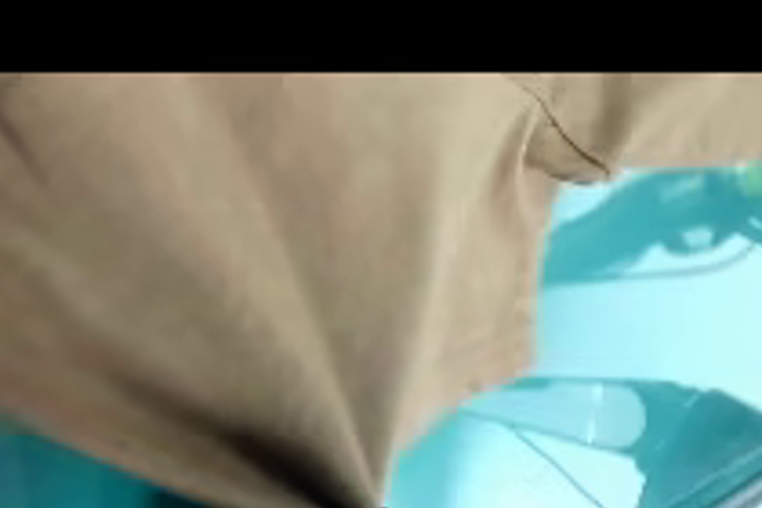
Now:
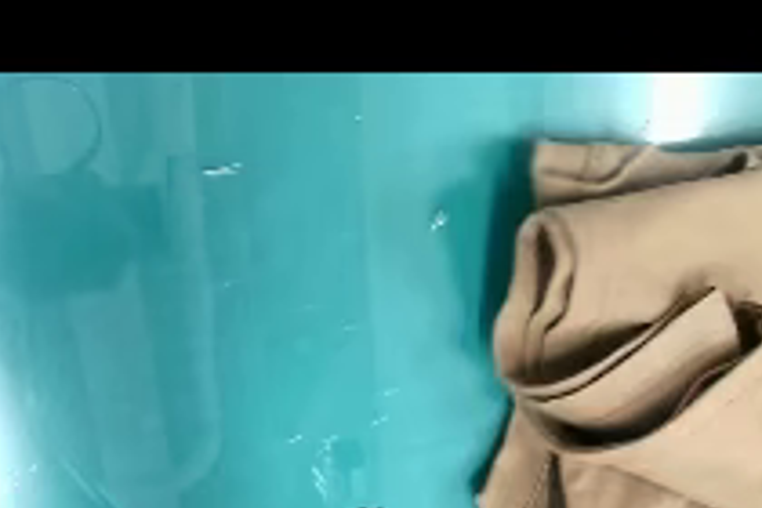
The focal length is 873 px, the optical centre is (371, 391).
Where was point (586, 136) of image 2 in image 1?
out of view
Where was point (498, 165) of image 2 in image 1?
out of view
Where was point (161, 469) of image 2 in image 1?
out of view
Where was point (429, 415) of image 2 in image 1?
out of view
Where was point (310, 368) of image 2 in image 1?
out of view
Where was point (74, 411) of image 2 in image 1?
out of view
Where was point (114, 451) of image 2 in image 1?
out of view
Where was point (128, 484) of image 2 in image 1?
out of view
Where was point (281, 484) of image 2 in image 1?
out of view
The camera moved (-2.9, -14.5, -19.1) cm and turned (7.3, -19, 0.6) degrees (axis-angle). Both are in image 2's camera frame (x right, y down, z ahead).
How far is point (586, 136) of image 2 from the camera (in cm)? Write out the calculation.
Same point in image 1: out of view, so can't triangulate
Estimated depth: about 31.9 cm
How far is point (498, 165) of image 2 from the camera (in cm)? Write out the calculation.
Same point in image 1: out of view, so can't triangulate
Estimated depth: about 31.0 cm
